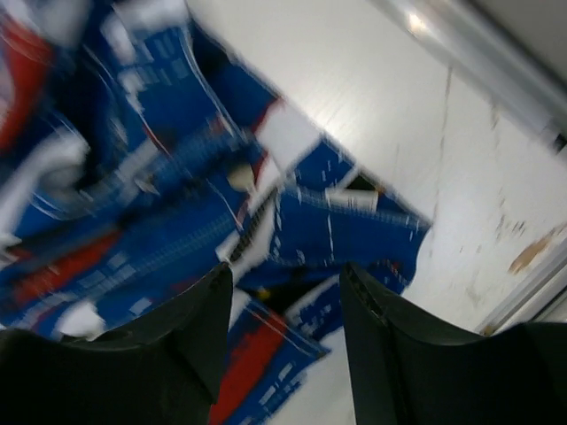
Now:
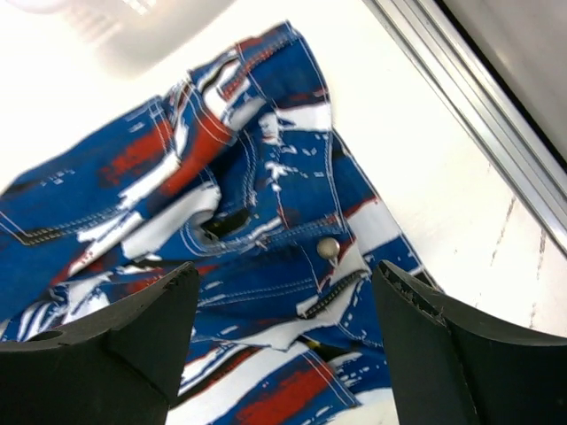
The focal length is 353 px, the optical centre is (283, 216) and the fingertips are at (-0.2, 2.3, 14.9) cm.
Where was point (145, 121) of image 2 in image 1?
out of view
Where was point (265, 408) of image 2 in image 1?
[222, 389]
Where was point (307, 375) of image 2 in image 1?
[259, 335]
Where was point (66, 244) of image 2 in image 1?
out of view
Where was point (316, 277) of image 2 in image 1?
[232, 211]
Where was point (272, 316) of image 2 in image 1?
[190, 275]
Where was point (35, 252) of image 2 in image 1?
out of view
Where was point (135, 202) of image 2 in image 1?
out of view
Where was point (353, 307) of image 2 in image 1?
[280, 231]
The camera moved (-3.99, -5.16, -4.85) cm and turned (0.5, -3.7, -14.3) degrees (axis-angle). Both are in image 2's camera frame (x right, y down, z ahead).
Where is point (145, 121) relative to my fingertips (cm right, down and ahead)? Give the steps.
Match in image 1: out of view, so can't triangulate
Depth ≈ 24.7 cm
Right of the camera = (x - centre x) × depth / focal length = (145 - 283) × 24.7 / 353 = -9.7 cm
Down from the camera = (y - centre y) × depth / focal length = (121 - 216) × 24.7 / 353 = -6.6 cm
From the fingertips = (right, down, depth) - fingertips = (-9.7, -6.6, 24.7) - (-0.2, 2.3, 14.9) = (-9.5, -8.9, 9.8) cm
Between the fingers? no
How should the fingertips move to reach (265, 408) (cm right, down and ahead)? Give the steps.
Match in image 1: (222, 389)
Lens distortion: small
Without the rotation = (222, 389) rotated by (-0.5, 3.7, 14.3) degrees = (204, 373)
Parallax in x = 204 - 265 = -61 px
Pixels from centre = 204 - 283 = -79 px
Depth = (focal length × move right - pixels from centre × move ahead) / parallax = (353 × (-3.99) - (-79) × (-4.85)) / (-61) = (-1408.47 - 383.15) / (-61) = -1791.62 / (-61) = 29.4 cm
Right of the camera = (x - centre x) × depth / focal length = (265 - 283) × 29.4 / 353 = -1.5 cm
Down from the camera = (y - centre y) × depth / focal length = (408 - 216) × 29.4 / 353 = 16.0 cm
From the fingertips = (right, down, depth) - fingertips = (-1.5, 16.0, 29.4) - (-0.2, 2.3, 14.9) = (-1.3, 13.7, 14.5) cm
Between the fingers? no
